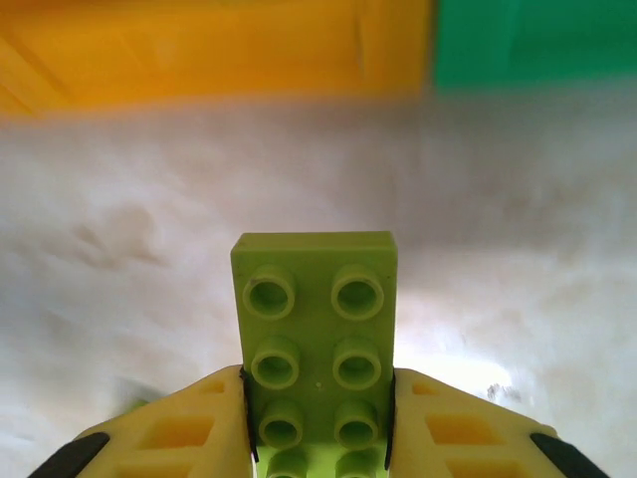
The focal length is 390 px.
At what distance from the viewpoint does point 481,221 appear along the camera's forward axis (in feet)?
0.43

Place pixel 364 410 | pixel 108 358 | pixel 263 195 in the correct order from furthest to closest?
pixel 108 358
pixel 263 195
pixel 364 410

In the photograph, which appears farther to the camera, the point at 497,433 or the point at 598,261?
the point at 598,261

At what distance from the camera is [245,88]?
10.6 centimetres

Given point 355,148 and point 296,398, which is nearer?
point 296,398

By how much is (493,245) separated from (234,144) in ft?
0.32

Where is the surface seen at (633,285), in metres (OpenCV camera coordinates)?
(0.101, 0.013, 0.124)

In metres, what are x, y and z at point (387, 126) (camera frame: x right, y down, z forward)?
(0.023, -0.039, 0.131)

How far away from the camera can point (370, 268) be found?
77mm

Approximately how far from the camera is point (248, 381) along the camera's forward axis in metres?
0.09

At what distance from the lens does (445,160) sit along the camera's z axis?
0.424ft

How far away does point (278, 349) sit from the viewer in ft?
0.26

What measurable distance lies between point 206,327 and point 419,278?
89 mm

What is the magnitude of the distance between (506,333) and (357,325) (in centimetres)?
8.1

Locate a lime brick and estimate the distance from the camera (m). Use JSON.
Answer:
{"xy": [317, 299], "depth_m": 0.080}

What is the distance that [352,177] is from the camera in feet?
0.45

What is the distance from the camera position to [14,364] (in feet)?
0.63
